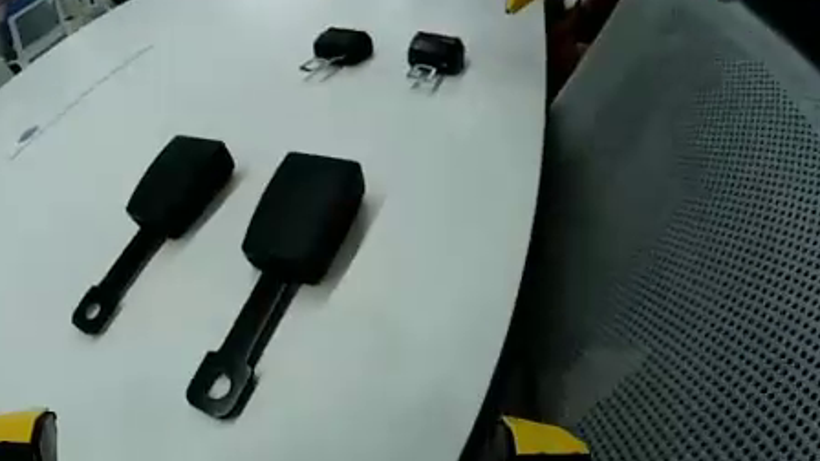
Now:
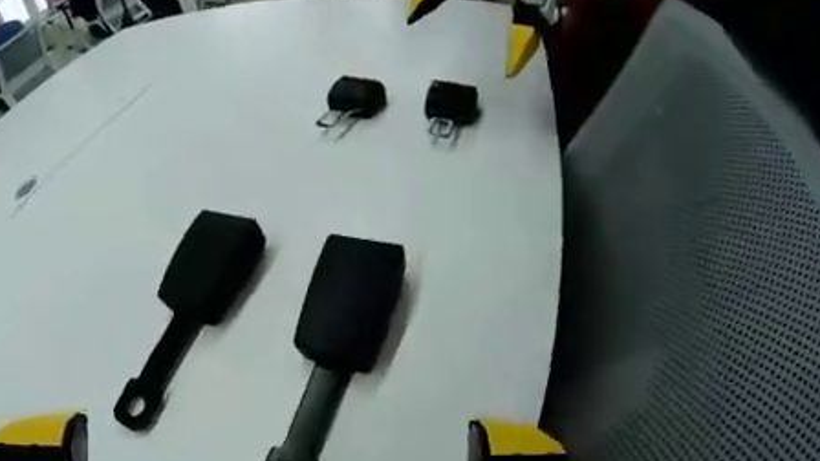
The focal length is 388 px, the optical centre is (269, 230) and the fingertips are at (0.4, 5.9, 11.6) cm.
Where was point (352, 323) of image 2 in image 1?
[301, 231]
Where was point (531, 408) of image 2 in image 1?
[491, 336]
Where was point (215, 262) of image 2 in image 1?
[181, 180]
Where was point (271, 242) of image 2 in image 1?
[240, 167]
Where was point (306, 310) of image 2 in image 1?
[256, 218]
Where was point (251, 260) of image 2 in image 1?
[218, 181]
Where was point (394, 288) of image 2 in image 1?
[348, 202]
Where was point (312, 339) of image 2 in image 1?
[259, 246]
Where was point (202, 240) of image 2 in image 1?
[171, 161]
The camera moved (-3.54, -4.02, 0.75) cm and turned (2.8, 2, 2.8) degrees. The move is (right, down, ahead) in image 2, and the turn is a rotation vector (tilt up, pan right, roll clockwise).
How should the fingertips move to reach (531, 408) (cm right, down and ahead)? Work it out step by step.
In image 1: (491, 336)
Lens distortion: too large to triangulate
Depth by eye ≈ 16.1 cm
Right of the camera ≈ 14.4 cm
Down from the camera ≈ 9.8 cm
From the fingertips = (right, down, depth) − fingertips = (14.4, 9.8, 16.1) − (0.4, 5.9, 11.6) = (14.0, 3.9, 4.5) cm
Between the fingers? no
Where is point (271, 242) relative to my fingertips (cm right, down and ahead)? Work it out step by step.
In image 1: (240, 167)
Lens distortion: small
With the camera's turn undone = (240, 167) rotated by (-2.8, -2, -2.8) degrees = (224, 188)
Shift in y = 188 − 242 = -54 px
Pixels from centre = 188 − 230 = -42 px
Depth = (focal length × move down − pixels from centre × move ahead) / shift = (388 × (-4.02) − (-42) × 0.75) / (-54) = (-1559.76 − (-31.5)) / (-54) = -1528.26 / (-54) = 28.3 cm
Right of the camera = (x − centre x) × depth / focal length = (271 − 269) × 28.3 / 388 = 0.1 cm
Down from the camera = (y − centre y) × depth / focal length = (242 − 230) × 28.3 / 388 = 0.9 cm
From the fingertips = (right, down, depth) − fingertips = (0.1, 0.9, 28.3) − (0.4, 5.9, 11.6) = (-0.3, -5.0, 16.7) cm
Between the fingers? no
